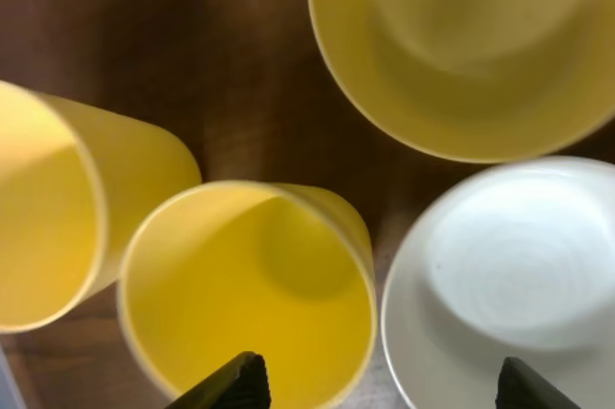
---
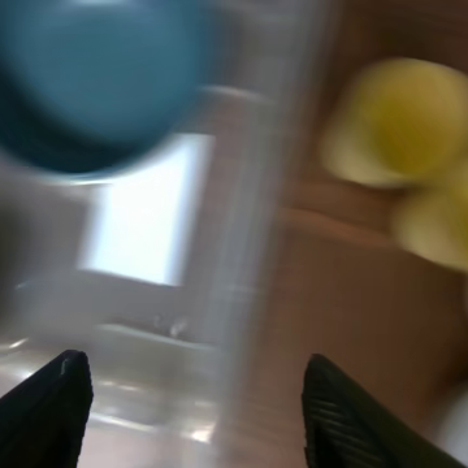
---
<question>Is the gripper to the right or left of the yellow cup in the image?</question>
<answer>left</answer>
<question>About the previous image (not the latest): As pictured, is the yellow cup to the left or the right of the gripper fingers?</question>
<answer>left</answer>
